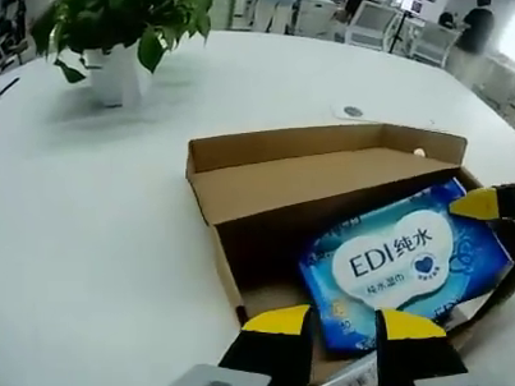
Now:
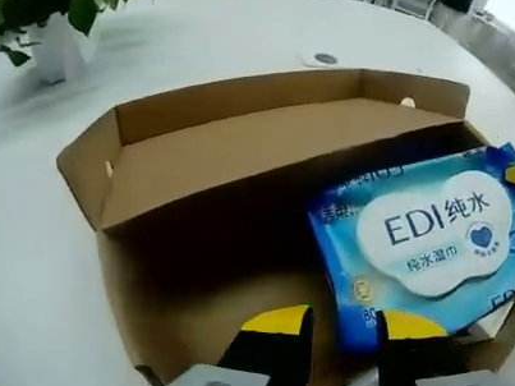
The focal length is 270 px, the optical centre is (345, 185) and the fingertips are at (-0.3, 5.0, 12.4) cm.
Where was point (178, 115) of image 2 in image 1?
[239, 154]
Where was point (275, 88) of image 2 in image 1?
[314, 138]
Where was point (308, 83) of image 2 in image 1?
[340, 135]
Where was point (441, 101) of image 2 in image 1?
[444, 151]
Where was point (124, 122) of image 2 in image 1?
[197, 154]
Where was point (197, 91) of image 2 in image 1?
[254, 136]
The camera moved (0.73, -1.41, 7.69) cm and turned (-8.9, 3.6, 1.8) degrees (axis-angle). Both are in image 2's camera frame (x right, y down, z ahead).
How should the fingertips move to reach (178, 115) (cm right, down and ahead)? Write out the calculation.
Match in image 1: (239, 154)
Lens distortion: too large to triangulate
Depth ≈ 20.9 cm
Right of the camera ≈ -15.5 cm
Down from the camera ≈ -6.5 cm
Offset = (right, down, depth) − fingertips = (-15.5, -6.5, 20.9) − (-0.3, 5.0, 12.4) = (-15.2, -11.5, 8.5) cm
Would the fingertips close on that exact spot? no
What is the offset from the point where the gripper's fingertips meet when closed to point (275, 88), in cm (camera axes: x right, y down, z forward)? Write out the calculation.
Match in image 1: (314, 138)
Lens distortion: too large to triangulate
Depth ≈ 26.4 cm
Right of the camera ≈ -7.4 cm
Down from the camera ≈ -10.1 cm
Offset = (right, down, depth) − fingertips = (-7.4, -10.1, 26.4) − (-0.3, 5.0, 12.4) = (-7.1, -15.1, 14.0) cm
Would the fingertips close on that exact spot? no
